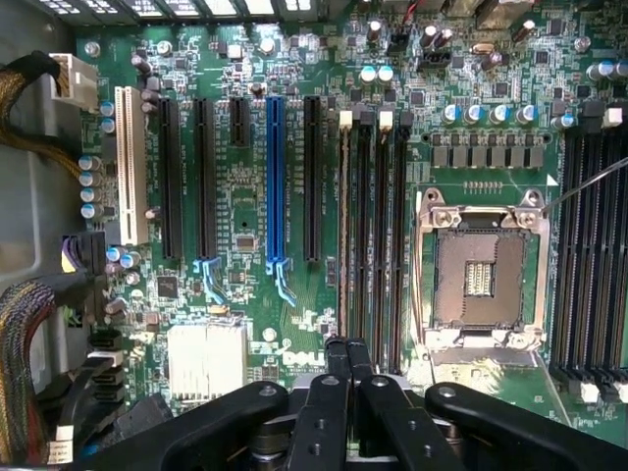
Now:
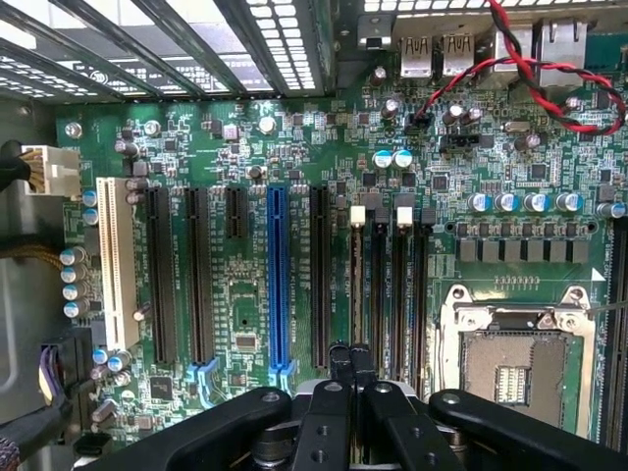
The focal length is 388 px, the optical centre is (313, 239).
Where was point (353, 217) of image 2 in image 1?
[342, 121]
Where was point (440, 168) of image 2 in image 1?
[417, 85]
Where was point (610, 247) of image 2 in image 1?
[562, 156]
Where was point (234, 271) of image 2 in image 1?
[235, 177]
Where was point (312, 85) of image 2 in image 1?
[308, 6]
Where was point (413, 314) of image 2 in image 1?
[393, 215]
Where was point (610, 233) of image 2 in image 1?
[562, 143]
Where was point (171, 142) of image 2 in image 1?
[181, 61]
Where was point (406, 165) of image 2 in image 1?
[388, 79]
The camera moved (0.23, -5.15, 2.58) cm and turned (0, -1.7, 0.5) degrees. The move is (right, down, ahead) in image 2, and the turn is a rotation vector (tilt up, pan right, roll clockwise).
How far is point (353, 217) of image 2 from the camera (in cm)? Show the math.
Match in image 1: (342, 121)
Lens distortion: small
Corrected for the turn = (342, 121) rotated by (0, 1.7, -0.5) degrees = (353, 120)
Parallax in y = 120 - 217 = -97 px
Pixels from centre = 120 - 239 = -119 px
Depth = (focal length * move down - pixels from centre * move ahead) / parallax = (388 * (-5.15) - (-119) * 2.58) / (-97) = (-1998.2 - (-307.02)) / (-97) = -1691.18 / (-97) = 17.4 cm
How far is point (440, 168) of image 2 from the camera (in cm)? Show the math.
Match in image 1: (417, 85)
Lens distortion: small
Corrected for the turn = (417, 85) rotated by (0, 1.7, -0.5) degrees = (428, 83)
Parallax in y = 83 - 168 = -85 px
Pixels from centre = 83 - 239 = -156 px
Depth = (focal length * move down - pixels from centre * move ahead) / parallax = (388 * (-5.15) - (-156) * 2.58) / (-85) = (-1998.2 - (-402.48)) / (-85) = -1595.72 / (-85) = 18.8 cm
